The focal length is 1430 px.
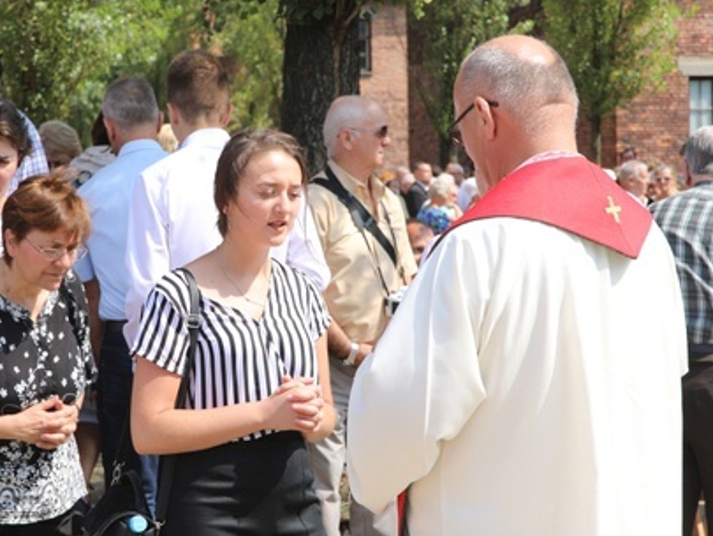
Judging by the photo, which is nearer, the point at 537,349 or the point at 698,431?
the point at 537,349

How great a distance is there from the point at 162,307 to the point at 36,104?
16.9 metres

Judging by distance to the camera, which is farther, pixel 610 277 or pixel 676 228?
pixel 676 228

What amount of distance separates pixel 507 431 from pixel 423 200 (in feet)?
57.1

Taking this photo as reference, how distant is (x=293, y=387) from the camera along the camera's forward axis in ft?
12.4

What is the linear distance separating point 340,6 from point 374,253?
2408mm

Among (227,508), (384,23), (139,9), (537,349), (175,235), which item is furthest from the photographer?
(384,23)

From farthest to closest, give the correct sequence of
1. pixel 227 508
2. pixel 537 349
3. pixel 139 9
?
pixel 139 9, pixel 227 508, pixel 537 349

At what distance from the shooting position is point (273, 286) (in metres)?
4.13

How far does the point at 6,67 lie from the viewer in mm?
19789

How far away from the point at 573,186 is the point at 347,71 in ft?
17.9

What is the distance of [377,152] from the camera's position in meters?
6.08

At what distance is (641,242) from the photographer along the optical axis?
3060 mm

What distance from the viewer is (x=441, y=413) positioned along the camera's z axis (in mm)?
2889

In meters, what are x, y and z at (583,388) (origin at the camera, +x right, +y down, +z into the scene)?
(0.46, 0.24, 2.95)

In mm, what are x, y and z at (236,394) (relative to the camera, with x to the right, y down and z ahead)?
(-329, 346, 3935)

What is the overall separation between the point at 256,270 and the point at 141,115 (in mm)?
2213

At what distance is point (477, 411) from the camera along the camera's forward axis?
2970 mm

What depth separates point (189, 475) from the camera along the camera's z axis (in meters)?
3.86

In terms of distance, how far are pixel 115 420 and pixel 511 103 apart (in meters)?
3.21

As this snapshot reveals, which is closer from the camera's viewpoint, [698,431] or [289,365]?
[289,365]

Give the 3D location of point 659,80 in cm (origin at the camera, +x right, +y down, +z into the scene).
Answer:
(592, -368, 2859)

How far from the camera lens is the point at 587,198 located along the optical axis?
298 cm
